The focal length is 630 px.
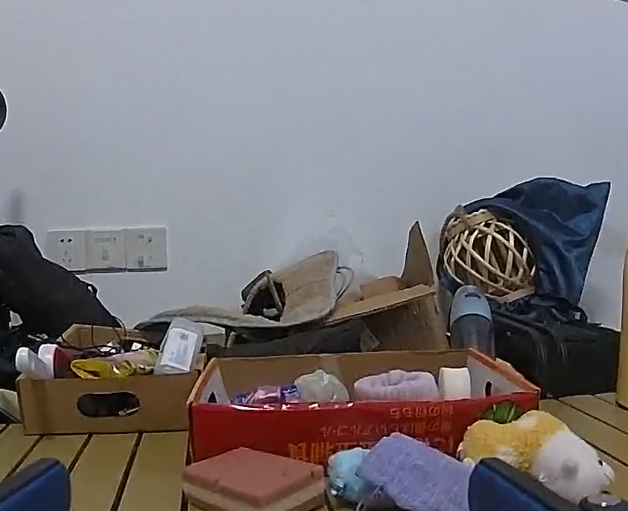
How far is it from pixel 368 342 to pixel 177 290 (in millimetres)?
502

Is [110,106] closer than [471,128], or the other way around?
[110,106]

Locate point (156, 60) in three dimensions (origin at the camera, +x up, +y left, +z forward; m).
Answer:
(0.418, 0.328, 1.256)

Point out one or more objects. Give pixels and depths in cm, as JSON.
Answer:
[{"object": "small blue plush", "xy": [347, 471], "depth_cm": 47.0}]

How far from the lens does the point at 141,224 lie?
1.26m

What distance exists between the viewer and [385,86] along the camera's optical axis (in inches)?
52.48

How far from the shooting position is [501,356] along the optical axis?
93.4 cm

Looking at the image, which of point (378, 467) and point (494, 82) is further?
point (494, 82)

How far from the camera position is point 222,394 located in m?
0.72

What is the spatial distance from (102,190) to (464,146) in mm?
789

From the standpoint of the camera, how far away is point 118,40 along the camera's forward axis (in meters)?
1.24

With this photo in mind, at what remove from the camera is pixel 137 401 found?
672mm

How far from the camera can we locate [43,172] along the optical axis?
1.23 meters

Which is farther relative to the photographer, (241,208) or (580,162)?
(580,162)

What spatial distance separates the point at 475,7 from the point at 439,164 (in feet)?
1.31

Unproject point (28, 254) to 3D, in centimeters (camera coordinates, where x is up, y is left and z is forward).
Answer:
(0.9, 50.2, 102.4)

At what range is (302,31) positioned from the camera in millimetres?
1303

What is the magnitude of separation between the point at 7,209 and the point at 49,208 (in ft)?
0.32
